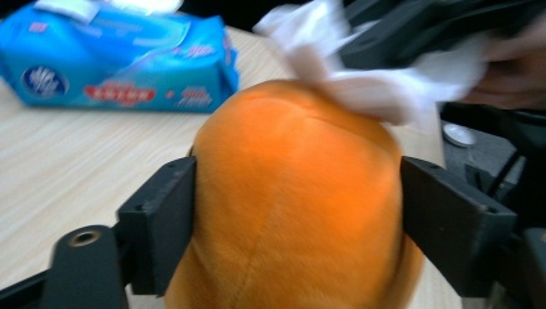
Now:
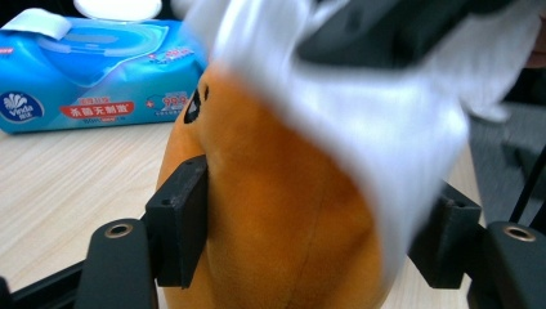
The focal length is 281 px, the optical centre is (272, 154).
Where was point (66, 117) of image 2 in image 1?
[88, 96]
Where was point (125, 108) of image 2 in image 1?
[146, 95]
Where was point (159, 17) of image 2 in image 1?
[180, 12]
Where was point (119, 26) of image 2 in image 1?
[143, 15]
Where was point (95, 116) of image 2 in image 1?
[116, 99]
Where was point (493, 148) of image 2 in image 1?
[459, 168]
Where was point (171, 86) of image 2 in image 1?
[193, 81]
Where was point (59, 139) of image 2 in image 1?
[77, 116]
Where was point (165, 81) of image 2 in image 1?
[188, 75]
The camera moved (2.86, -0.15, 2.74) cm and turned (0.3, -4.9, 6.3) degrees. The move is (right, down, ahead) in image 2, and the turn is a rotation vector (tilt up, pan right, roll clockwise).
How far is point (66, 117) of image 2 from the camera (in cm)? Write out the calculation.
In image 1: (88, 96)
Lens distortion: small
Corrected for the turn = (88, 96) rotated by (-0.3, 4.9, -6.3) degrees = (116, 119)
Disparity in x = 116 - 66 = 50 px
Pixels from centre = 116 - 272 = -156 px
Depth = (focal length * move right - pixels from centre * move ahead) / disparity = (281 * 2.86 - (-156) * 2.74) / 50 = (803.66 - (-427.44)) / 50 = 1231.1 / 50 = 24.6 cm
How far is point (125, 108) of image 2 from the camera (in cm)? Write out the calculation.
In image 1: (146, 95)
Lens distortion: small
Corrected for the turn = (146, 95) rotated by (-0.3, 4.9, -6.3) degrees = (169, 111)
Disparity in x = 169 - 125 = 44 px
Pixels from centre = 169 - 272 = -103 px
Depth = (focal length * move right - pixels from centre * move ahead) / disparity = (281 * 2.86 - (-103) * 2.74) / 44 = (803.66 - (-282.22)) / 44 = 1085.88 / 44 = 24.7 cm
